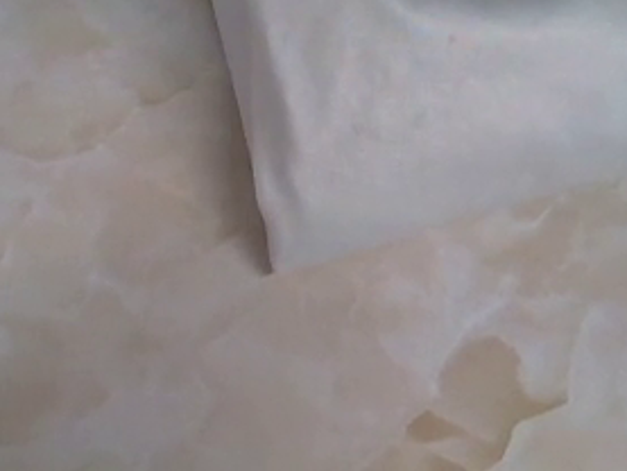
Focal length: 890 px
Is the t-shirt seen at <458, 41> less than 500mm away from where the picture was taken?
yes

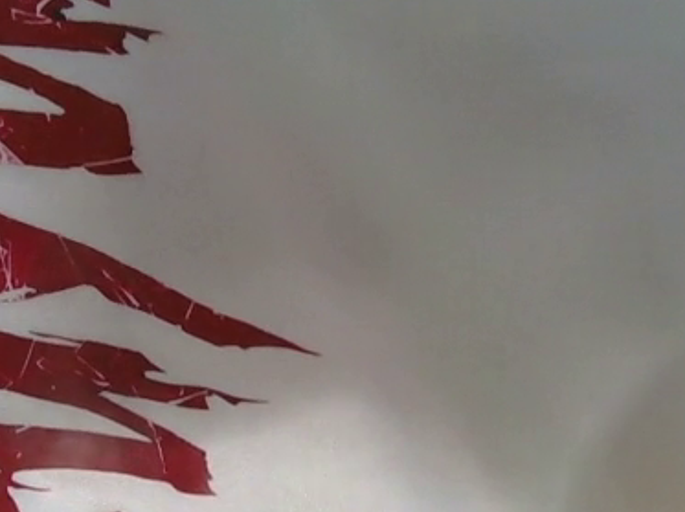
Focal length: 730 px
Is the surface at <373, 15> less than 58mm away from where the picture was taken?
no

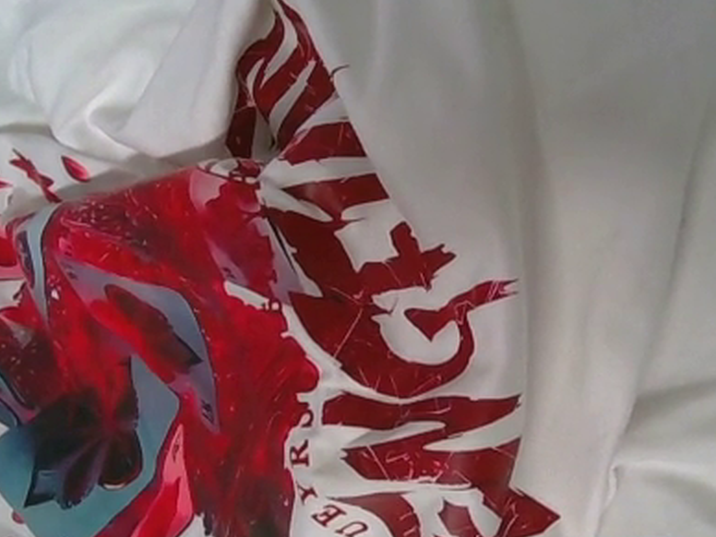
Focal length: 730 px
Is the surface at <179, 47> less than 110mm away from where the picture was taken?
no

